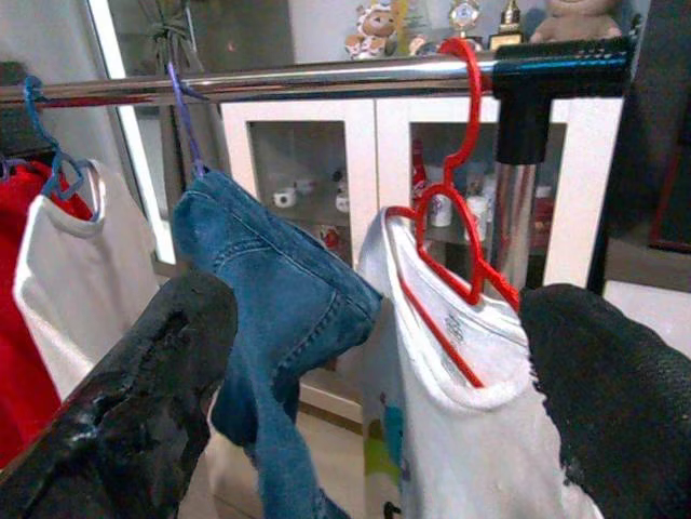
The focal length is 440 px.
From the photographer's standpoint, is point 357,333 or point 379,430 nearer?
point 357,333

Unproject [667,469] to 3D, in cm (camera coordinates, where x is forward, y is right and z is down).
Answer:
(6.2, 4.6, 3.0)

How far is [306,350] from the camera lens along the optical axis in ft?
1.003

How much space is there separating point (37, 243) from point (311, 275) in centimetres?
24.4

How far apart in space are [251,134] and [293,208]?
0.663 ft

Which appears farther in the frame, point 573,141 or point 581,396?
point 573,141

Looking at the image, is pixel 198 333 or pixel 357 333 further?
pixel 357 333

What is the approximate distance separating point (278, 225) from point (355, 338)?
0.102 meters

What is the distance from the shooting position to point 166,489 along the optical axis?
64 mm

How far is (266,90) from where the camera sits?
27.5cm

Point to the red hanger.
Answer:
(458, 216)

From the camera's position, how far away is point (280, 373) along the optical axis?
0.296 meters

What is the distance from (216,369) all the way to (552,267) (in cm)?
74.9

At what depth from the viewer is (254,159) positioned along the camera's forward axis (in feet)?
3.114

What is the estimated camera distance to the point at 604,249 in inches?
28.26

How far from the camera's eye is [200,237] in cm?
30.6

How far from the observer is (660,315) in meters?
0.690

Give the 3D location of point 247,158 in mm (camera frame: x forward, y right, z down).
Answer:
(940, -208, -211)
